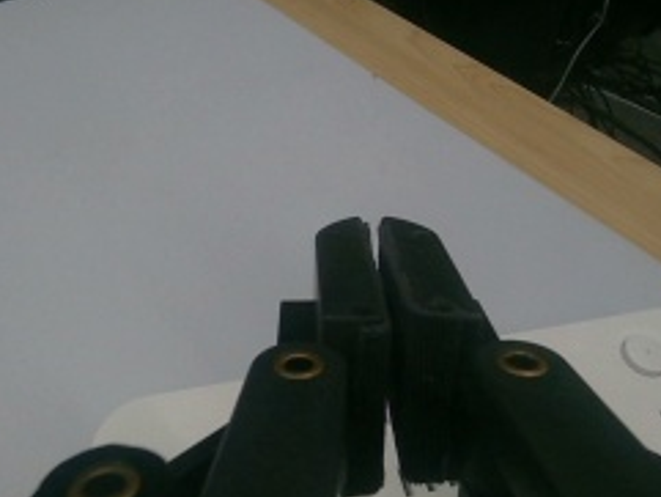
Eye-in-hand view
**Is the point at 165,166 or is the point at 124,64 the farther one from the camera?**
point at 124,64

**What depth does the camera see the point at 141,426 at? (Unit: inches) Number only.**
6.4

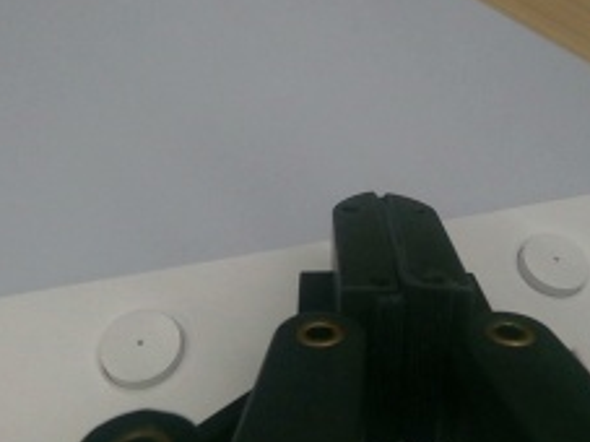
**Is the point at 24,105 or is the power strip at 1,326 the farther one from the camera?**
point at 24,105

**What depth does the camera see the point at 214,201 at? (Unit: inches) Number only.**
6.6

